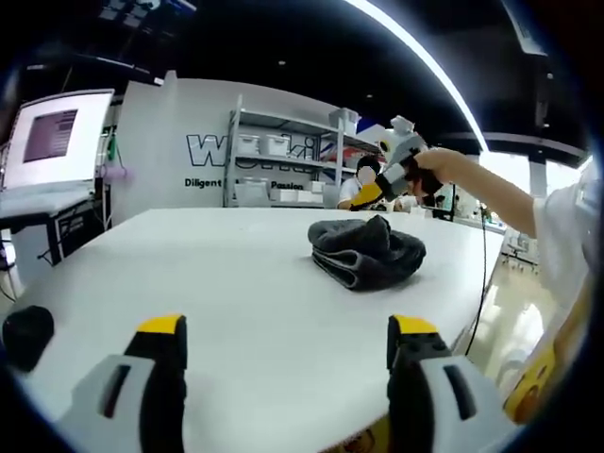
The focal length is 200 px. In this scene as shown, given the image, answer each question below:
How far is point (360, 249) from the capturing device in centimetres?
29.5

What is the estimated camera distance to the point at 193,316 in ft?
0.61

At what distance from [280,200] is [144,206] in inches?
71.34

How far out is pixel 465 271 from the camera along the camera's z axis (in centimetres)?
33.7

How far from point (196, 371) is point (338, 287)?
0.23 m

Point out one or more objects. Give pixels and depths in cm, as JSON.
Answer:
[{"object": "white bench", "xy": [236, 274], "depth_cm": 30.9}, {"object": "bunched grey towel", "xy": [366, 250], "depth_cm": 28.9}]

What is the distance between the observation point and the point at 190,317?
0.597 feet

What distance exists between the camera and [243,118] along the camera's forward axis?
7.641ft

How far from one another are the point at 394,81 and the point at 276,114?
2182 millimetres

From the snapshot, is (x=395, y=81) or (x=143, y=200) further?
(x=395, y=81)

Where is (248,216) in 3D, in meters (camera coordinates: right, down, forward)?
(-0.236, -0.056, 0.921)

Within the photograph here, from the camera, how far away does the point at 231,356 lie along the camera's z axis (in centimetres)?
14.1

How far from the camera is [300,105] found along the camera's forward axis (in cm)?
289.3

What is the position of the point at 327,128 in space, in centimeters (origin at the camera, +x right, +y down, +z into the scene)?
(42.9, -146.5, 265.8)

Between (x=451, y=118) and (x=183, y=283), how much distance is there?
519.6 centimetres

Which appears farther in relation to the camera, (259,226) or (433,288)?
(259,226)

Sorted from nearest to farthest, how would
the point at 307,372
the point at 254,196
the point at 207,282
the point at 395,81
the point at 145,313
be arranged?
the point at 307,372, the point at 145,313, the point at 207,282, the point at 254,196, the point at 395,81

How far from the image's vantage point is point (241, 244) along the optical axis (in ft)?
1.55
